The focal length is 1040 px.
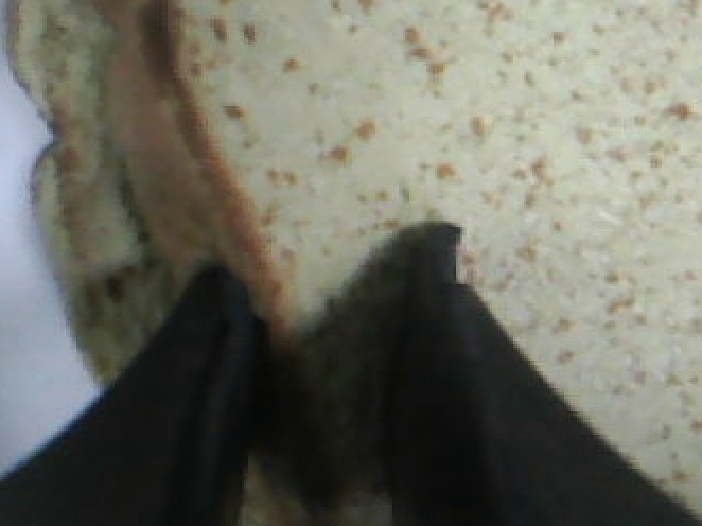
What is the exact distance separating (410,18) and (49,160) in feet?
0.176

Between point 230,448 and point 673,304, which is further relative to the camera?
point 673,304

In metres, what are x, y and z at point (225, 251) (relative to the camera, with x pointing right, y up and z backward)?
(-0.015, 0.001, -0.124)

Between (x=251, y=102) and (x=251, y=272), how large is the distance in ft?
0.065

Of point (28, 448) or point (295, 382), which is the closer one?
point (295, 382)

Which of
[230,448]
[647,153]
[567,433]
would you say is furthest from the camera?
[647,153]

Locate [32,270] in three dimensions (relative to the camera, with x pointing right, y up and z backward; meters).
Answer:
(-0.045, -0.001, -0.148)

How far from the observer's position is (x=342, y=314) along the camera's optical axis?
0.124 meters

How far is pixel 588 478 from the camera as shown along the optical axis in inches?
3.29

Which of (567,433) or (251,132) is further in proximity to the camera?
(251,132)

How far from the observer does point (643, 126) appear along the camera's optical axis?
13.4cm

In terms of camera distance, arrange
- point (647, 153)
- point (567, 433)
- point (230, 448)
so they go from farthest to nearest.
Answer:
point (647, 153) → point (230, 448) → point (567, 433)

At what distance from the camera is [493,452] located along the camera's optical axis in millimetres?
86

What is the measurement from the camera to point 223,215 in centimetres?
12.2

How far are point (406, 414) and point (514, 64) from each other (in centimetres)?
4.5

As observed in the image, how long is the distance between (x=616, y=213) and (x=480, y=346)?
0.128 ft

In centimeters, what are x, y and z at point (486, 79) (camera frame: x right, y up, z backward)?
(1.7, 2.3, -12.7)

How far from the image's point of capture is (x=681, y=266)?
13.5 centimetres

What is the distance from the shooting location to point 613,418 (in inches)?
5.20

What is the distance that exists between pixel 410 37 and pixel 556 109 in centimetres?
2.1

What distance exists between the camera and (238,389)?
115 mm

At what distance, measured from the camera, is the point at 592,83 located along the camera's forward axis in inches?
5.18
